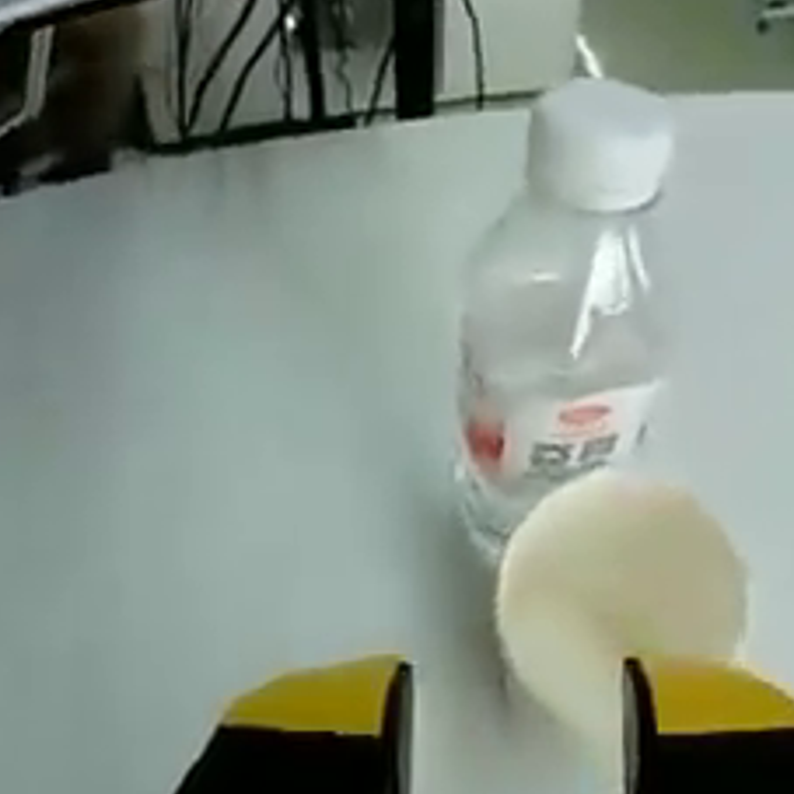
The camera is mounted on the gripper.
What width must the gripper clear to close on the bottle?
[a] 0.050 m
[b] 0.035 m
[a] 0.050 m
